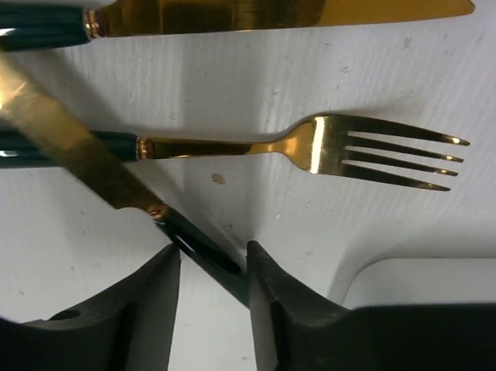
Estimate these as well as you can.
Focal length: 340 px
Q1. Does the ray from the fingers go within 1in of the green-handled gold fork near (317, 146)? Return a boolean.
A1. false

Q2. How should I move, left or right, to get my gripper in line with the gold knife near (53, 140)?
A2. left

